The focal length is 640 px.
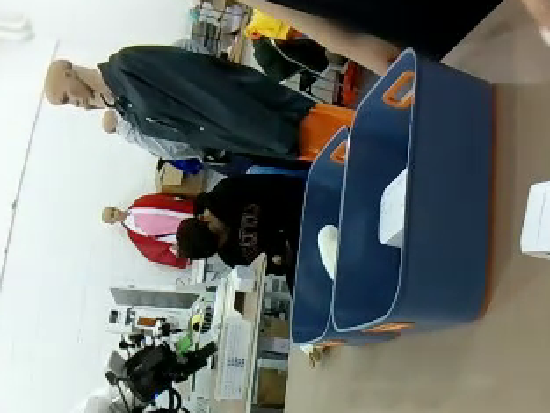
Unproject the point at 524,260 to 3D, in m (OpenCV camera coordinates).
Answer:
(0.218, 0.044, 0.527)

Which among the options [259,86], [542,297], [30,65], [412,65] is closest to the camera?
[542,297]

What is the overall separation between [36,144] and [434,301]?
5.50 meters

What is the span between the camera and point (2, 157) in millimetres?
5126

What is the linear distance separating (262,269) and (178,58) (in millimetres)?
864

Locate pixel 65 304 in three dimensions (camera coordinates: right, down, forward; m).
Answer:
(-1.853, 0.818, 5.356)

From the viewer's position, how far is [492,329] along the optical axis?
0.56 metres

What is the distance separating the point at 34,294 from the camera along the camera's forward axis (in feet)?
17.22

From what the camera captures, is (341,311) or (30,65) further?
(30,65)

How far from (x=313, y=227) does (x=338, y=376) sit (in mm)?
242

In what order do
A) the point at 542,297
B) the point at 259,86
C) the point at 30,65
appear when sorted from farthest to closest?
the point at 30,65
the point at 259,86
the point at 542,297

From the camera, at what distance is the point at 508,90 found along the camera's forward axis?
2.002ft

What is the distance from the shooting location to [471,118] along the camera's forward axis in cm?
61.6

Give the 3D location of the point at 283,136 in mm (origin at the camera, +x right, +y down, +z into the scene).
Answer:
(31, -271, 2440)

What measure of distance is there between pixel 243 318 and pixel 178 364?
1.12 meters

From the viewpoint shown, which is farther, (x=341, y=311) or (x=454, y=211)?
(x=341, y=311)

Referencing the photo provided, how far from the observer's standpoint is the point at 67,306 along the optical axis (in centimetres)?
536.2

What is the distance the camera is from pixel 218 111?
2.38 metres

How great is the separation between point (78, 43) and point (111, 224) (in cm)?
166.2

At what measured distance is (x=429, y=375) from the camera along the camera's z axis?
0.67m

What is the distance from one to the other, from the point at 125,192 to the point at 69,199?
539mm

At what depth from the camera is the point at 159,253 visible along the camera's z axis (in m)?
6.30

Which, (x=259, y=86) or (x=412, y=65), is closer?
(x=412, y=65)
